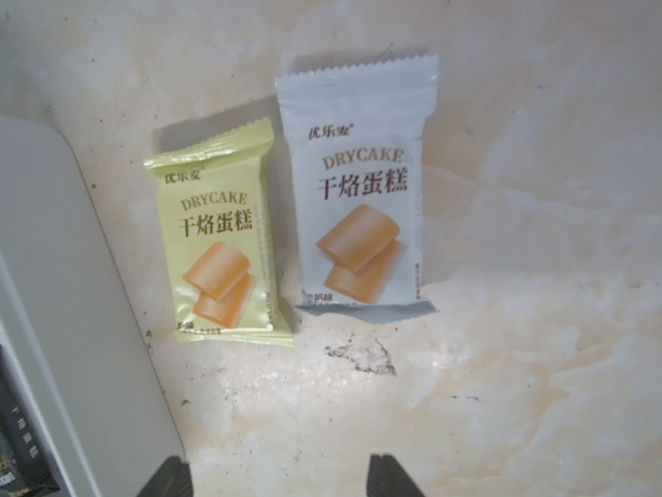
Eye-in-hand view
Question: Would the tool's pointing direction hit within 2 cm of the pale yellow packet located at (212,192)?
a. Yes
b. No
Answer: b

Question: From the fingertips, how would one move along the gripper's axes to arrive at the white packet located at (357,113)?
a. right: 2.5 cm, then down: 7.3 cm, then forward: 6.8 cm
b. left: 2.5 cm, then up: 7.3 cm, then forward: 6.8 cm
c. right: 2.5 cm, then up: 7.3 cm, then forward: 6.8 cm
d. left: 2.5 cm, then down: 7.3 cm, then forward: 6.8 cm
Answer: c

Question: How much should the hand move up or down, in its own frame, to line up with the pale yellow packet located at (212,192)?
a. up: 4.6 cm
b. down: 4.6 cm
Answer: a

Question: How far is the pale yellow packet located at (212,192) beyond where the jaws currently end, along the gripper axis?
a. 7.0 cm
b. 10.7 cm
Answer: a

